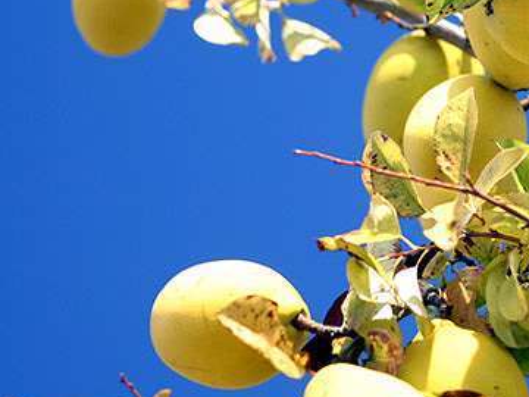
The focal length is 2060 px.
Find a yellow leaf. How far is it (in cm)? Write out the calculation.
Location: (265, 333)
Edges: (232, 302), (304, 371)
Span in the image = sqrt((304 - 232)^2 + (371 - 302)^2) = 100 px
Physical span: about 5.3 cm
Depth = focal length * physical span / span in the image = 2060 * 5.3 / 100 = 109.2 cm
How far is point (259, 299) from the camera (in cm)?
109.0
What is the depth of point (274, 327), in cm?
109.7
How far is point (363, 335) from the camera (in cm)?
112.4
